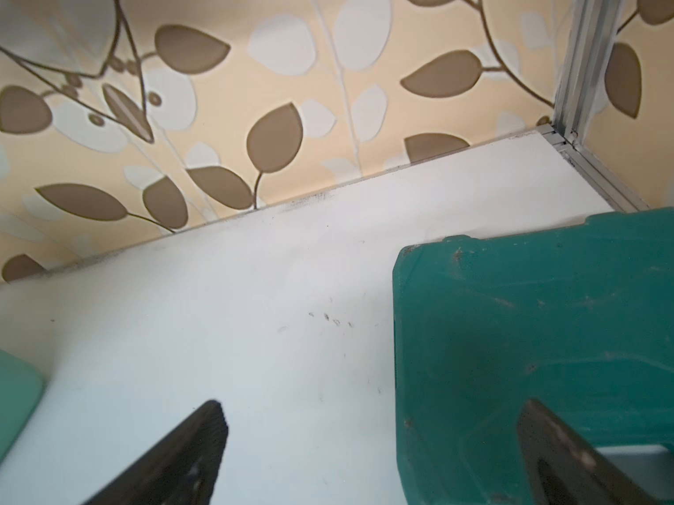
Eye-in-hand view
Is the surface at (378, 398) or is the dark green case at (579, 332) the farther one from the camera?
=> The surface at (378, 398).
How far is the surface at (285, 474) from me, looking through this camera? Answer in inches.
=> About 9.7 inches.
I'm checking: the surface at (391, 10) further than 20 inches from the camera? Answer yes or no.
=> No.
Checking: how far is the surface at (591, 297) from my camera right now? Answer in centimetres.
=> About 19.5 centimetres.
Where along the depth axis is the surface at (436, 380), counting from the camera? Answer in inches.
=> About 7.9 inches.
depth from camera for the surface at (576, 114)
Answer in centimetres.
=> About 38.0 centimetres.
